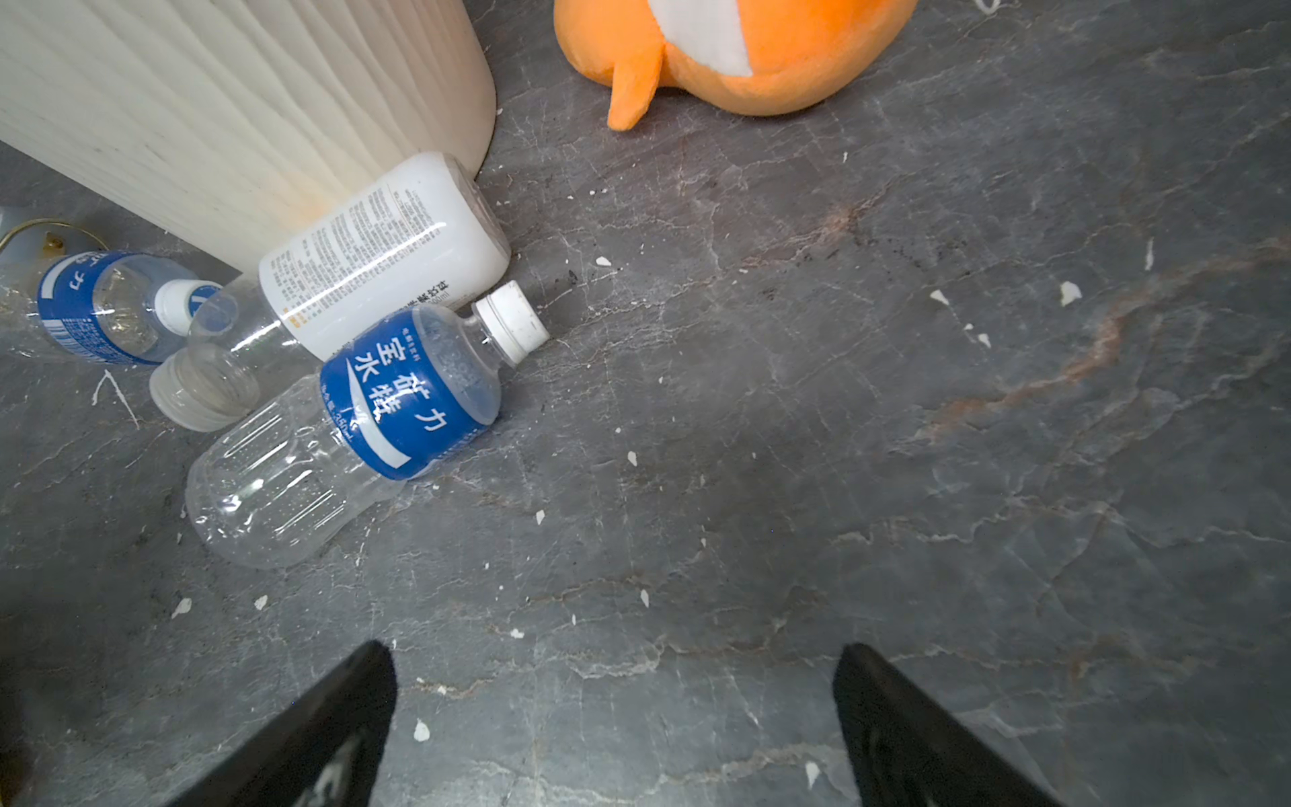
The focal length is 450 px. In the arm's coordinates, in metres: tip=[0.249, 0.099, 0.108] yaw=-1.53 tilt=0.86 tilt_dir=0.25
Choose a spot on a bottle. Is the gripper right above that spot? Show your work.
Bottle: at (360, 427)
Where the gripper would land: (669, 627)
Offset right in the picture ≈ -0.113 m
Offset up in the picture ≈ 0.072 m
Picture right, in the arm's axes = (cos(yaw), sin(yaw)) = (cos(-1.53), sin(-1.53)) = (0.041, -0.999)
Picture up, in the arm's axes = (-sin(yaw), cos(yaw)) = (0.999, 0.041)
Move = offset right × picture right + offset up × picture up = -0.113 × (0.041, -0.999) + 0.072 × (0.999, 0.041) = (0.067, 0.116) m
Goal = tip + move = (0.249, 0.099) + (0.067, 0.116) = (0.316, 0.215) m
Length of the move = √(0.067² + 0.116²) = 0.134 m
Lined up (within 0.02 m)? 0.134 ≥ 0.02, so no
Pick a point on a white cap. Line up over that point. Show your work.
White cap: at (504, 309)
Where the gripper would land: (669, 627)
Offset right in the picture ≈ -0.060 m
Offset up in the picture ≈ 0.121 m
Picture right, in the arm's axes = (cos(yaw), sin(yaw)) = (cos(-1.53), sin(-1.53)) = (0.041, -0.999)
Picture up, in the arm's axes = (-sin(yaw), cos(yaw)) = (0.999, 0.041)
Move = offset right × picture right + offset up × picture up = -0.060 × (0.041, -0.999) + 0.121 × (0.999, 0.041) = (0.118, 0.065) m
Goal = tip + move = (0.249, 0.099) + (0.118, 0.065) = (0.367, 0.164) m
Length of the move = √(0.118² + 0.065²) = 0.135 m
Lined up to begin with (within 0.02 m)? 0.135 ≥ 0.02, so no
